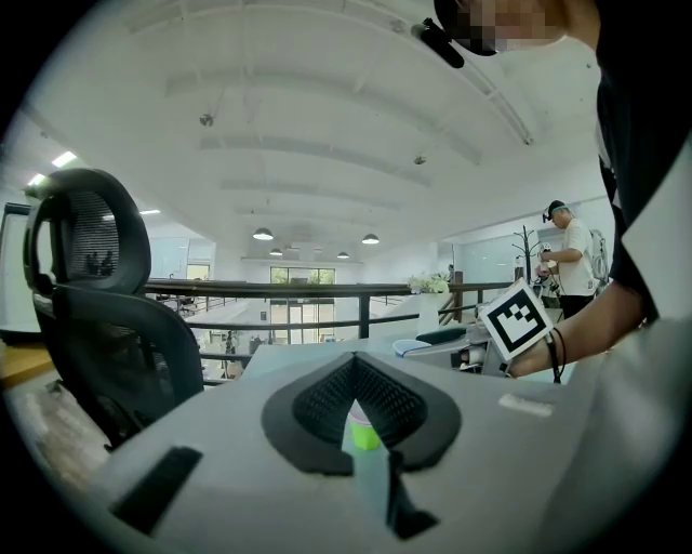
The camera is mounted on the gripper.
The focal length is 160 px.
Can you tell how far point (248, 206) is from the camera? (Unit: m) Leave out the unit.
4.46
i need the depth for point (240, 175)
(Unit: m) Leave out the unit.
3.31
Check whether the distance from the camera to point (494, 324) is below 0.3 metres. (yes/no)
yes
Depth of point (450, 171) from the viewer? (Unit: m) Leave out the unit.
3.21
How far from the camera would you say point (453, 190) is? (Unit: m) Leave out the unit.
3.39
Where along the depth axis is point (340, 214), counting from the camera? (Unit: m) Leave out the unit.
5.47
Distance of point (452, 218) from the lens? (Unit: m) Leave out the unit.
3.50
